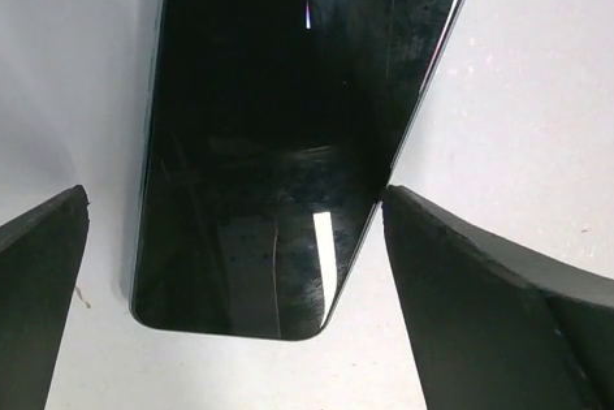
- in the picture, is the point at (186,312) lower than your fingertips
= yes
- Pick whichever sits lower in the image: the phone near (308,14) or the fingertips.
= the fingertips
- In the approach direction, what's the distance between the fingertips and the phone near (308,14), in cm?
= 1.8
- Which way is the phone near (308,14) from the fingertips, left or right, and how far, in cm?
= right 1.8
